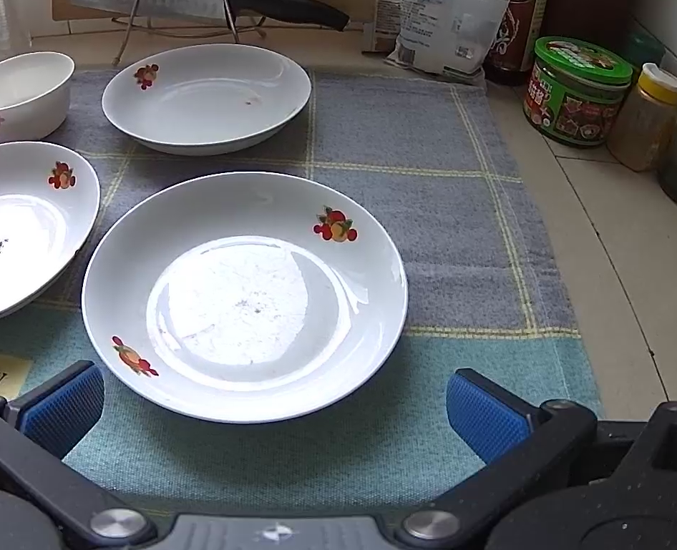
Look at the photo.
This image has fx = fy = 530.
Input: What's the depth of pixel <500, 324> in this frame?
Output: Roughly 0.323 m.
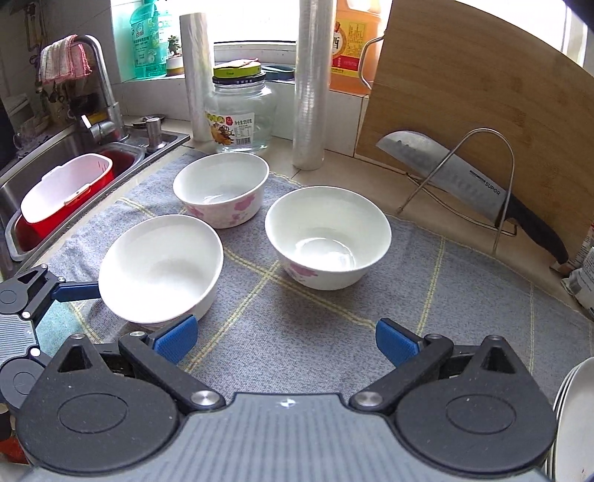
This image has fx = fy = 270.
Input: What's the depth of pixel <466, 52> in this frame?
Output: Roughly 0.203 m.
